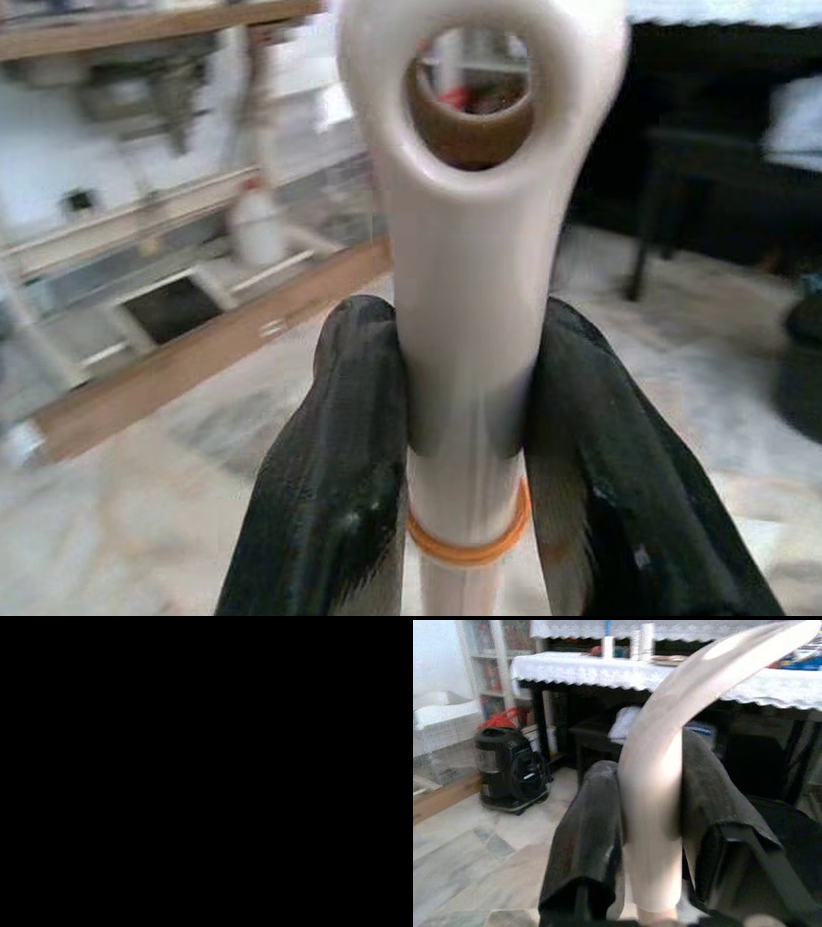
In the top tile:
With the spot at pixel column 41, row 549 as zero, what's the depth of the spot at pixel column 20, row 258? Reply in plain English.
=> Roughly 13.2 inches farther from the camera.
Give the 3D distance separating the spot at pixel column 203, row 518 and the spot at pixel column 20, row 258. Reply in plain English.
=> 29.3 inches
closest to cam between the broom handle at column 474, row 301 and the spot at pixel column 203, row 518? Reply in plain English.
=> That's the broom handle at column 474, row 301.
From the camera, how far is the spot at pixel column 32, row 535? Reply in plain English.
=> About 35.7 inches from the camera.
